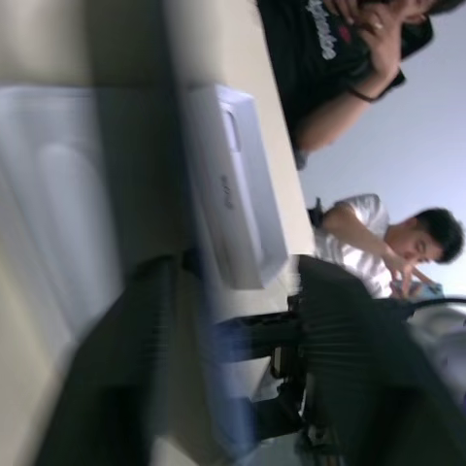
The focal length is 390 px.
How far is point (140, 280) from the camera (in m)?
0.089
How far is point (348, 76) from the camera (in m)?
0.915
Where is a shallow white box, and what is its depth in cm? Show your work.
Position in the image: (232, 180)
Edges: (211, 86), (256, 289)
Apparent size = sqrt((256 - 211)^2 + (289 - 86)^2) = 208 px
Physical size: about 17.1 cm
Distance = focal length * physical size / apparent size = 390 * 17.1 / 208 = 32.1 cm
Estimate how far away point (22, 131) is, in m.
0.158
